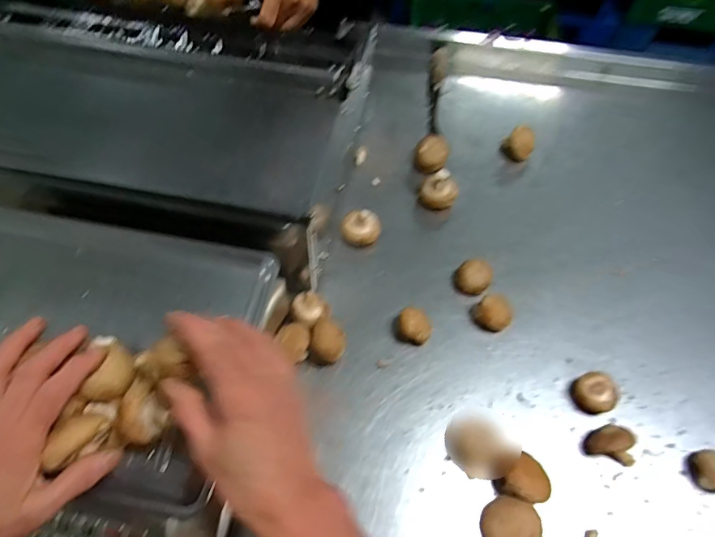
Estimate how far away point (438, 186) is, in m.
0.638
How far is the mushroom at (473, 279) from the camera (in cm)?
59.3
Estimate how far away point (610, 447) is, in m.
0.467
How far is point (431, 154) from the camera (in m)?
0.685
